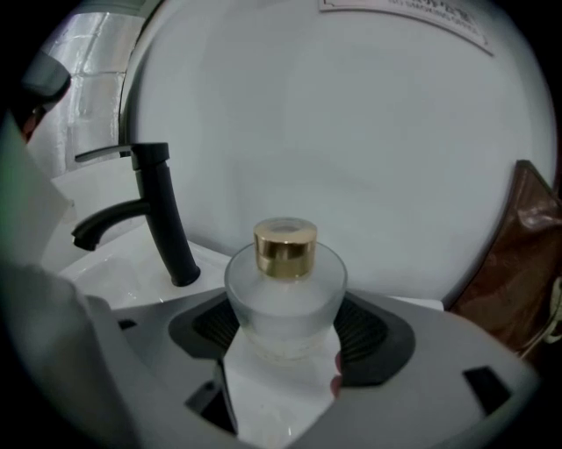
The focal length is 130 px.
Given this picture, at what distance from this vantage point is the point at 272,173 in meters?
0.150

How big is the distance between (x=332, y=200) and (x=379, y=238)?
2.63 inches

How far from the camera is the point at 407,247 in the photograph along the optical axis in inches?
4.47

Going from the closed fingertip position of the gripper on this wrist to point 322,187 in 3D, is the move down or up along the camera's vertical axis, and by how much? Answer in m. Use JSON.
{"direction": "up", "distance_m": 0.091}

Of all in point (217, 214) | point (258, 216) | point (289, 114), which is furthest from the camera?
point (217, 214)

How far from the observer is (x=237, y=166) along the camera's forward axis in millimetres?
166

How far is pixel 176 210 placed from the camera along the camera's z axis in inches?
5.22

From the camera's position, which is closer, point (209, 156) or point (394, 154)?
point (394, 154)

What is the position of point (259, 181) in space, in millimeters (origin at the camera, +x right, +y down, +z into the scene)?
(-31, -54, 161)

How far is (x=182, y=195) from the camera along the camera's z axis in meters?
0.243

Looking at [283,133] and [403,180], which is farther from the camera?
[283,133]

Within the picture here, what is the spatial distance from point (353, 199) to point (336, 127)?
7.3 cm

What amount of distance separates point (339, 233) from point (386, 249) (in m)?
0.058

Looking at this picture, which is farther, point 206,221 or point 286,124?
point 206,221

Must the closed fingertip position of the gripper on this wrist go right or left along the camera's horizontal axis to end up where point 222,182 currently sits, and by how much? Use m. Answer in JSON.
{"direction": "left", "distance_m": 0.085}

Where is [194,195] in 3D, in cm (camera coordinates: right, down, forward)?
(-17.2, -5.3, 22.4)

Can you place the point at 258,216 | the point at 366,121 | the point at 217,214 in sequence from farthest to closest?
the point at 217,214
the point at 258,216
the point at 366,121

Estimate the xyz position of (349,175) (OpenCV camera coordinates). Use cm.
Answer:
(6.4, -4.7, 11.9)

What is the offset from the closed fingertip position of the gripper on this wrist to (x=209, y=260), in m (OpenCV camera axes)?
(-0.117, 0.009, 0.093)

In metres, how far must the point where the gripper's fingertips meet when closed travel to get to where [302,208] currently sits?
0.088

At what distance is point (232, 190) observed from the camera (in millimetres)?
182

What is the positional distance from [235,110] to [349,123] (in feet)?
0.469

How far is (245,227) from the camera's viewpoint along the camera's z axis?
0.195 meters

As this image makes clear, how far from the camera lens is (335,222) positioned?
0.140 m

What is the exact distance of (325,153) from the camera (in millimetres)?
120

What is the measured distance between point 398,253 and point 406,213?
0.154 feet

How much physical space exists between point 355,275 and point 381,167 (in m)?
0.128
